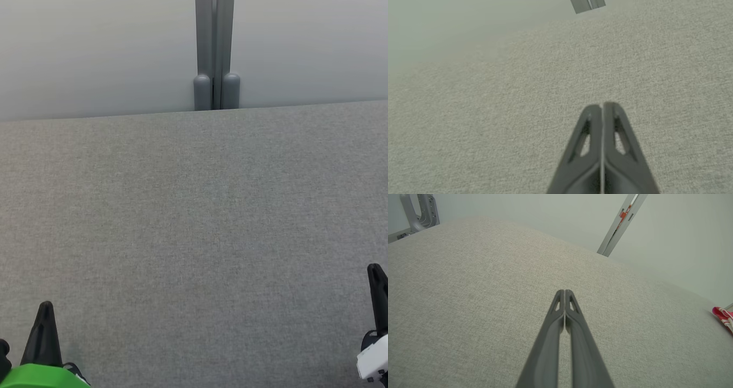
range to the surface at [678, 69]: 10.2 in
camera range to the surface at [492, 115]: 12.3 in
closer one (the surface at [497, 92], the surface at [589, 95]): the surface at [589, 95]
deeper of the surface at [457, 3] and the surface at [536, 135]: the surface at [457, 3]
the surface at [654, 43] distance from lens: 11.9 in
